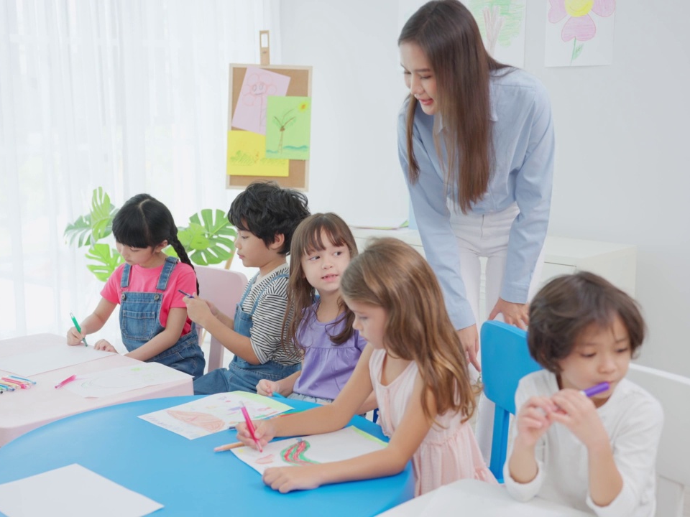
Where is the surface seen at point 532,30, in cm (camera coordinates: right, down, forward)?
(84, -103, 353)

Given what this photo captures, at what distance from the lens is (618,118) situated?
3.33 m

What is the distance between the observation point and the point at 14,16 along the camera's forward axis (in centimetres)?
344

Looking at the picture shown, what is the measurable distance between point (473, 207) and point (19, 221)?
8.13 ft

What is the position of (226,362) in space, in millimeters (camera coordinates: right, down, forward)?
(-613, 538, 3954)

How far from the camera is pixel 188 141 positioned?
14.0ft

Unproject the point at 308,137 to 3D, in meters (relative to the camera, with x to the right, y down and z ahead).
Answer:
(-0.17, -0.58, 3.69)

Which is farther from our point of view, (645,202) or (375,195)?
(375,195)

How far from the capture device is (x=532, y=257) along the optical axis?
5.99ft

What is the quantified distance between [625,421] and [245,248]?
1.32 metres

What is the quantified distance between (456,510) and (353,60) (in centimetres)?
375

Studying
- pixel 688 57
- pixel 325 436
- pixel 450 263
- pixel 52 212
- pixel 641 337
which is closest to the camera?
pixel 641 337

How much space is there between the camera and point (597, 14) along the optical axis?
130 inches

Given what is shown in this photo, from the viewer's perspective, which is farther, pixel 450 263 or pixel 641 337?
pixel 450 263

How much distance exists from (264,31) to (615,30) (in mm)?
1521

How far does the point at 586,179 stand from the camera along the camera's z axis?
11.4ft

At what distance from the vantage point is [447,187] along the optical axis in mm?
1858

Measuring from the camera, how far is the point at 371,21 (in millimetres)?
4307

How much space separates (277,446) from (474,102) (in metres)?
0.88

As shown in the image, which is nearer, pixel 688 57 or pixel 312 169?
pixel 688 57

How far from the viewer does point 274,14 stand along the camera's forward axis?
4.64m

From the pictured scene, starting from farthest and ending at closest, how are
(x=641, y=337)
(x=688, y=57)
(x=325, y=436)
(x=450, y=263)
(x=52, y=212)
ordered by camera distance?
(x=52, y=212)
(x=688, y=57)
(x=450, y=263)
(x=325, y=436)
(x=641, y=337)

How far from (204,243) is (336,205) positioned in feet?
4.82
